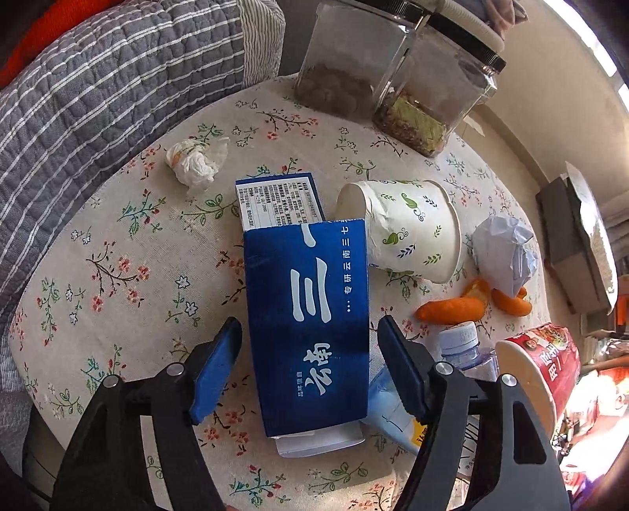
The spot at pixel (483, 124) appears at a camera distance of 38.8 inches.
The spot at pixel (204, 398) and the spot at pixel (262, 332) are 1.5 inches apart.
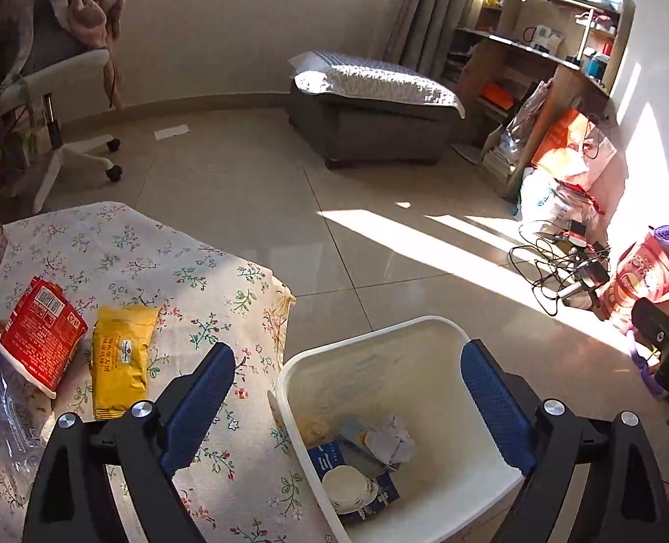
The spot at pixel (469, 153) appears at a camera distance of 58.9 inches.
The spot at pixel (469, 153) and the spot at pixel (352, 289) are 50.2 inches apart.
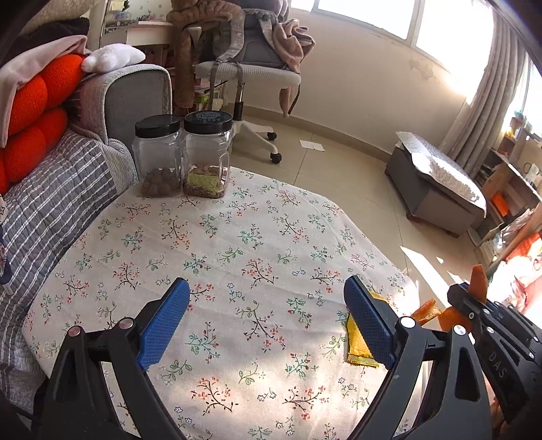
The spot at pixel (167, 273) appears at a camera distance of 11.3 inches.
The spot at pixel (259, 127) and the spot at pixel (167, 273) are 46.0 inches apart.
